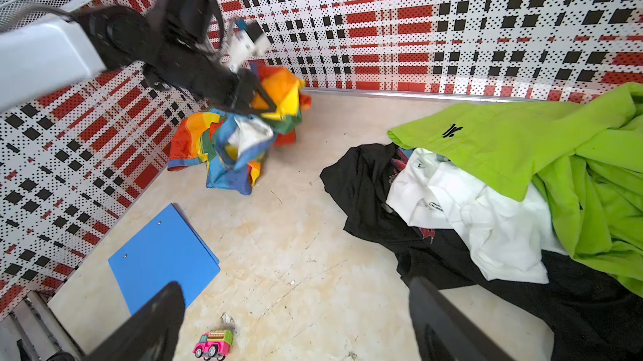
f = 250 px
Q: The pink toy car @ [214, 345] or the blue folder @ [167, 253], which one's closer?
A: The pink toy car.
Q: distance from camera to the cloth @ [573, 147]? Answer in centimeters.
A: 25cm.
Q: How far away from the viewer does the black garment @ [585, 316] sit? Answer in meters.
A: 0.27m.
